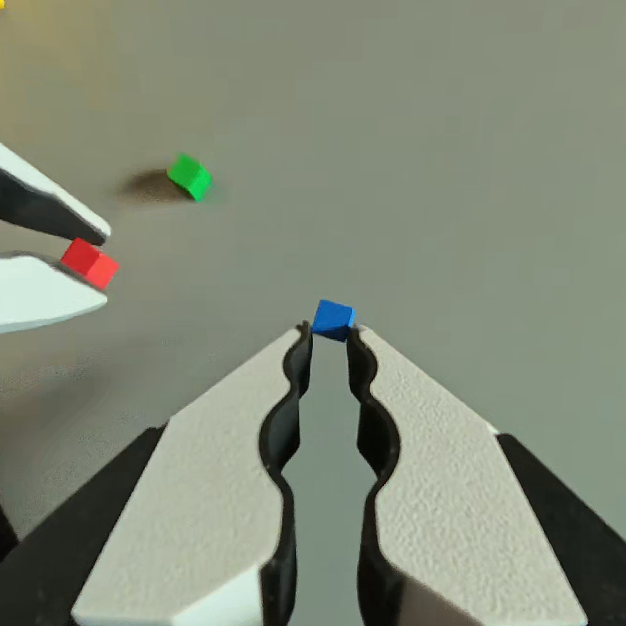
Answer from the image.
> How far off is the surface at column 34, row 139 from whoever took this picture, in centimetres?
About 22.0 centimetres
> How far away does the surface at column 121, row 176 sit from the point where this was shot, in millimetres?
About 213 millimetres
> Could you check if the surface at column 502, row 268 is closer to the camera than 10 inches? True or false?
True
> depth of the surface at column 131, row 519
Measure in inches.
About 2.9 inches
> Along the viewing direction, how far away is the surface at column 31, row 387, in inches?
About 8.0 inches
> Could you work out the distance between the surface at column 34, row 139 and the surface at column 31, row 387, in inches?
About 3.9 inches
